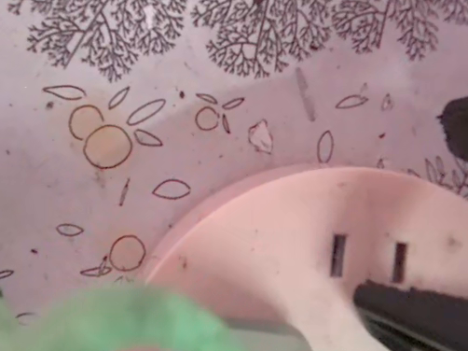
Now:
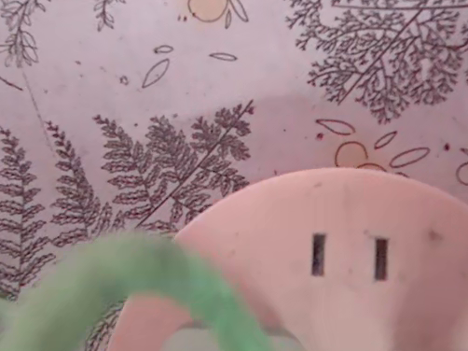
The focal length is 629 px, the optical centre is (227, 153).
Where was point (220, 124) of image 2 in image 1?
out of view
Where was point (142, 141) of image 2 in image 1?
out of view
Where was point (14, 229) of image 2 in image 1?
out of view
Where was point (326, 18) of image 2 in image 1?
out of view
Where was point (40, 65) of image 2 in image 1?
out of view
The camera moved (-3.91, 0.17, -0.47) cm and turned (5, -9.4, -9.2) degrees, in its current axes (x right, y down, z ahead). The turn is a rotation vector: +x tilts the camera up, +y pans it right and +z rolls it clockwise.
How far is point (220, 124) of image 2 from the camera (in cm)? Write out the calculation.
In image 1: out of view, so can't triangulate
Depth ~ 16.0 cm
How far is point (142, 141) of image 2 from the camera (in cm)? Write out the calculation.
In image 1: out of view, so can't triangulate
Depth ~ 16.1 cm
